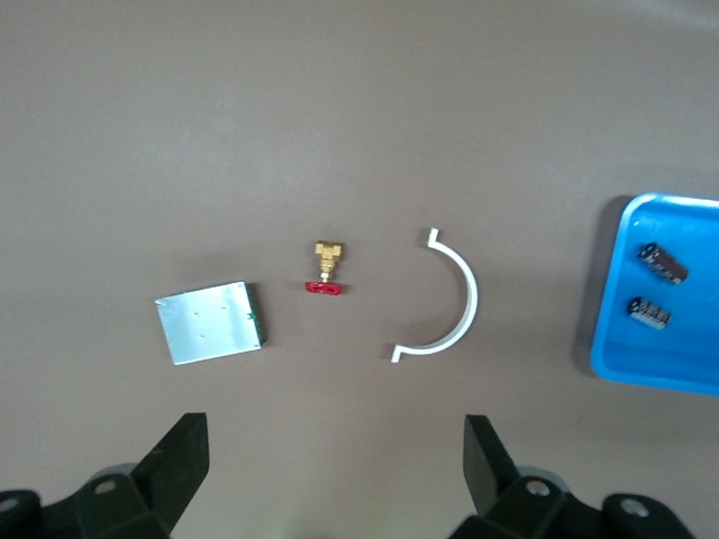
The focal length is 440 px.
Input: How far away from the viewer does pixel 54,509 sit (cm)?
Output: 10cm.
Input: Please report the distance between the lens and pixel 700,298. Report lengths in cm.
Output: 61cm.
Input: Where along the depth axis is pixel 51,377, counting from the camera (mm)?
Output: 670mm.
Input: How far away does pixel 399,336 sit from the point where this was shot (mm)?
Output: 641mm.
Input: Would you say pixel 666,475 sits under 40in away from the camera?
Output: Yes.
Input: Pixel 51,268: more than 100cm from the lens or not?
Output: No.
